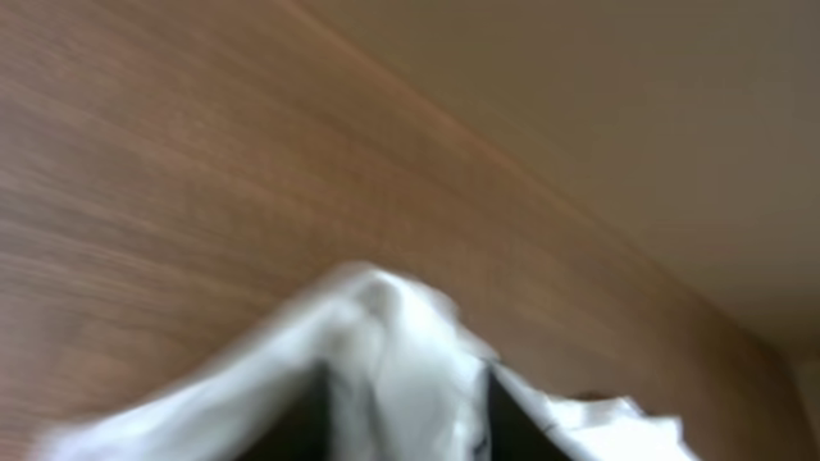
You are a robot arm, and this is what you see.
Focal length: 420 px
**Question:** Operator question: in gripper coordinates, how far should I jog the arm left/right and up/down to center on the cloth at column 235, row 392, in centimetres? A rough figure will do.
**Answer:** 9 left, 9 down

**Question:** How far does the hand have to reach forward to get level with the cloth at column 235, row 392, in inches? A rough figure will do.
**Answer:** 3

